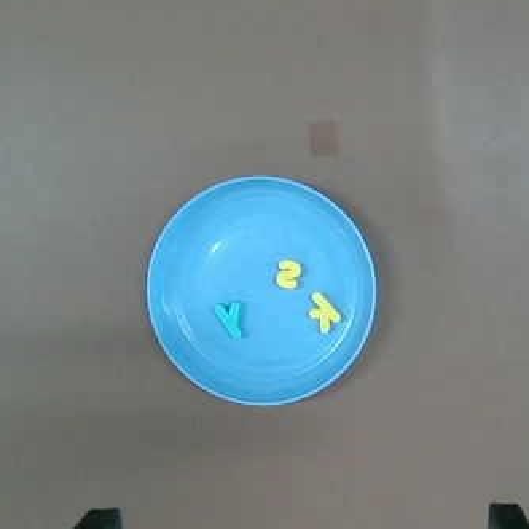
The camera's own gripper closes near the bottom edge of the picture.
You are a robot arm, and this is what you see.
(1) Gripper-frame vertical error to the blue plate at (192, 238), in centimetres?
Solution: up: 6.9 cm
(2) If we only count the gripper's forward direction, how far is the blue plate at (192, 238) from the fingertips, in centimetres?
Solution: about 38.1 cm
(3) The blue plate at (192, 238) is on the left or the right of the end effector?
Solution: left
